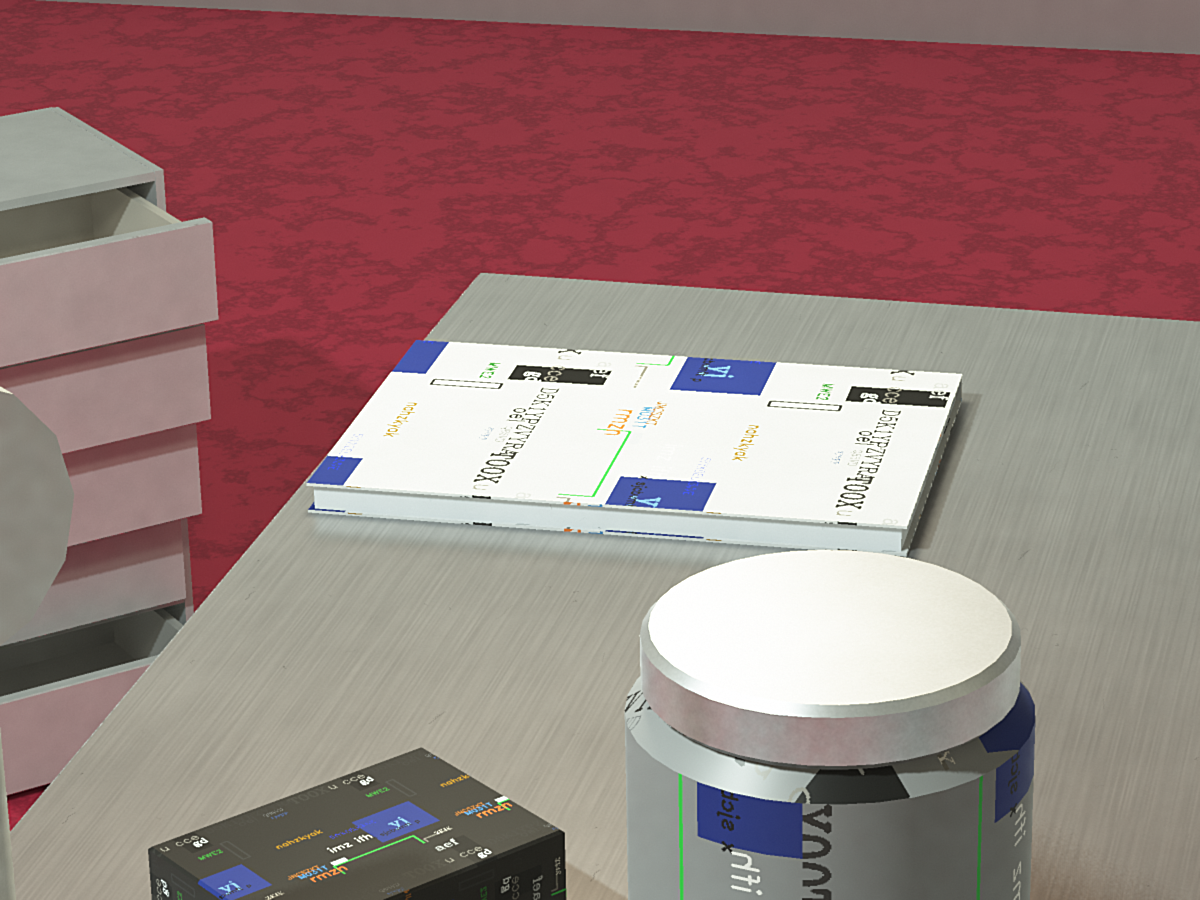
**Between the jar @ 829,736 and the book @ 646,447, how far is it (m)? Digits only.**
0.495

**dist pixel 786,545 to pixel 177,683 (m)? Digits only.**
0.210

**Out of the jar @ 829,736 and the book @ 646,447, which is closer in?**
jar

